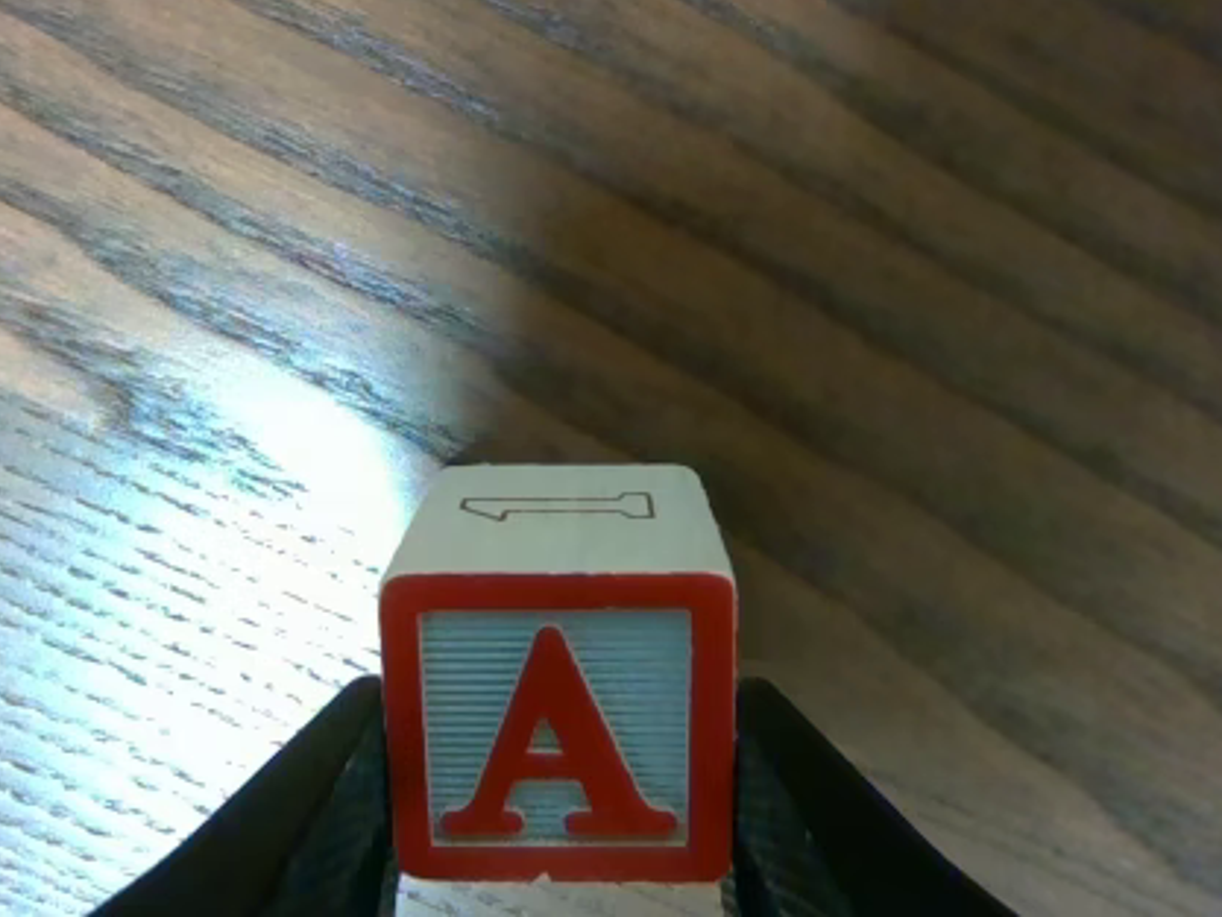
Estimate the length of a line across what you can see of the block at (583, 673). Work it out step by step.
Real size ≈ 2.9 cm
Edges: (385, 673), (734, 673)
Size in the image = 734 - 385 = 349 px
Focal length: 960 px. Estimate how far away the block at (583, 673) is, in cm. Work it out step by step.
Depth = focal length · real size / size in the image = 960 · 2.9 / 349 = 8.0 cm
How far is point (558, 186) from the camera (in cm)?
9.9
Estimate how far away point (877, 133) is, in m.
0.097
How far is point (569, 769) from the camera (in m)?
0.080
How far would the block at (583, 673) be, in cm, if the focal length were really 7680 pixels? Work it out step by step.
Depth = focal length · real size / size in the image = 7680 · 2.9 / 349 = 63.8 cm
